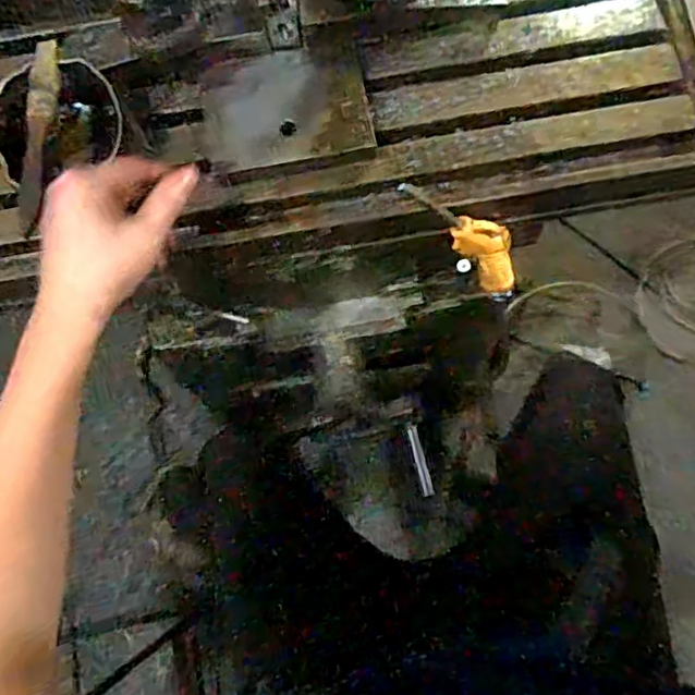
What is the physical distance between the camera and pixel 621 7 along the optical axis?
55.2 centimetres

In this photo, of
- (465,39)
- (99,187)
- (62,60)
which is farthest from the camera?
(465,39)

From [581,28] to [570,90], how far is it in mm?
71

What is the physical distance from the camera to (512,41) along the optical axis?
1.770 ft

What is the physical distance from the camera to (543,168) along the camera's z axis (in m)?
0.531

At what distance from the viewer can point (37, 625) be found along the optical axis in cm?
37.0

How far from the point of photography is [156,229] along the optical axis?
39.6 centimetres

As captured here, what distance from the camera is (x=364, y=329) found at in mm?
667

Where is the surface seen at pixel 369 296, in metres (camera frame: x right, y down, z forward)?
(0.023, -0.052, 0.663)

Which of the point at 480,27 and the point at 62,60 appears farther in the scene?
the point at 480,27

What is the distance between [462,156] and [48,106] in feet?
1.047

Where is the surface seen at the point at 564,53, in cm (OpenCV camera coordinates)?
(18.4, -24.8, 54.5)

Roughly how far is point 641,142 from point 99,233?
0.414 m

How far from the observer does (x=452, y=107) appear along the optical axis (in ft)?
1.712

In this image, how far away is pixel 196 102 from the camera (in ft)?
1.685

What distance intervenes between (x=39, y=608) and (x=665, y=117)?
0.552 meters

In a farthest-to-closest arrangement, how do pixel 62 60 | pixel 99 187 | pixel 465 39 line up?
pixel 465 39 → pixel 62 60 → pixel 99 187

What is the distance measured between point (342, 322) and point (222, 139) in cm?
22.1

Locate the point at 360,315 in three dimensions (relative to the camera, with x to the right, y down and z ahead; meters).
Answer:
(0.013, -0.033, 0.661)

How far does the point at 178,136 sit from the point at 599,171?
0.344m

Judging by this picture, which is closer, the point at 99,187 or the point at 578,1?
the point at 99,187

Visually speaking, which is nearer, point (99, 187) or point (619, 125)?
point (99, 187)

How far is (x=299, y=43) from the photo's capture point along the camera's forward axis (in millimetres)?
518
